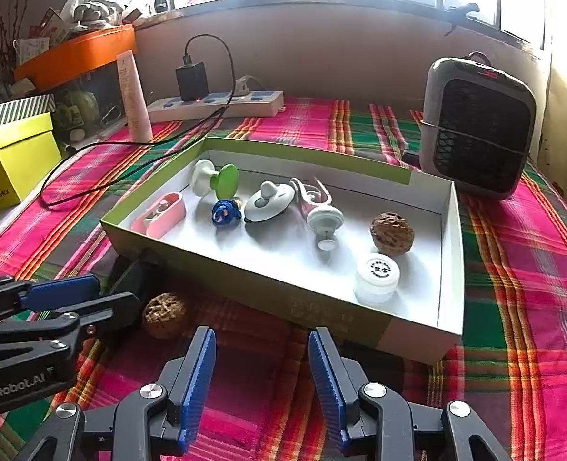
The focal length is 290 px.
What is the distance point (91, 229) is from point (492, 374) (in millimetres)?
347

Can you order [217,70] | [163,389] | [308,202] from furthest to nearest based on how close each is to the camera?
[217,70], [308,202], [163,389]

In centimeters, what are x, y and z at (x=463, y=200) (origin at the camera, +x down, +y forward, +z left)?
(-3.4, 25.2, -18.1)

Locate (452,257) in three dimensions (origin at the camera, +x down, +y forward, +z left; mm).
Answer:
(15, 171, -113)

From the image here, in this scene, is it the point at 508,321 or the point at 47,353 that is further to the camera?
the point at 508,321

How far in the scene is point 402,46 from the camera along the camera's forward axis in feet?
1.49

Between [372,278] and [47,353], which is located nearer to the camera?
[47,353]

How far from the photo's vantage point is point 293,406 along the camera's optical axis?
0.413ft

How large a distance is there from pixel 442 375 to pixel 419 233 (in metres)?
0.12

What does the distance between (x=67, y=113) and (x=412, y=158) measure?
628mm

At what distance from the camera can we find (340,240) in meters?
0.21

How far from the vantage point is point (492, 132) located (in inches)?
8.33

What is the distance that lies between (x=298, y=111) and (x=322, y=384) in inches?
17.35

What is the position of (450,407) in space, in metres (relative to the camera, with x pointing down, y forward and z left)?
(0.049, 0.064, -0.050)

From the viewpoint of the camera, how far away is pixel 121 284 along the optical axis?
154 mm

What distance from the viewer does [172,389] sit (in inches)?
2.86

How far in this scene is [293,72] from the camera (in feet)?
1.75

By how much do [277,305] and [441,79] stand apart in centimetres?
24.2

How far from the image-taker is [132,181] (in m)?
0.30

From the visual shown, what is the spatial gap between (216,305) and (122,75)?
36.6 cm

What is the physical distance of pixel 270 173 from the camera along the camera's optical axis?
0.28 meters

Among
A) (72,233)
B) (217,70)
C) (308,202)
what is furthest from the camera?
(217,70)

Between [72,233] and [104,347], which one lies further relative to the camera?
[72,233]
